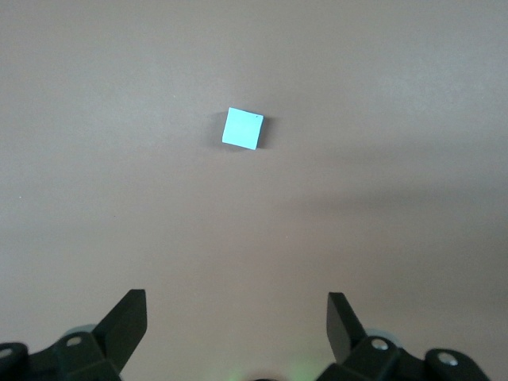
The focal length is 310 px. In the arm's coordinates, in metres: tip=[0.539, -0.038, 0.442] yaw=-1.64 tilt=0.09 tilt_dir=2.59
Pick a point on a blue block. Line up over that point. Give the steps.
Blue block: at (242, 128)
Going straight down, the gripper lands at: (260, 187)
Gap right in the picture ≈ -0.027 m
Gap up in the picture ≈ 0.110 m
Picture right, in the arm's axes = (cos(yaw), sin(yaw)) = (cos(-1.64), sin(-1.64)) = (-0.069, -0.998)
Picture up, in the arm's axes = (-sin(yaw), cos(yaw)) = (0.998, -0.069)
Move = gap right * picture right + gap up * picture up = -0.027 * (-0.069, -0.998) + 0.110 * (0.998, -0.069) = (0.112, 0.019) m
New position = tip + move = (0.539, -0.038) + (0.112, 0.019) = (0.651, -0.019) m
Length of the move = sqrt(0.112^2 + 0.019^2) = 0.114 m
Lined up before the move (within 0.02 m)? 0.114 >= 0.02, so no
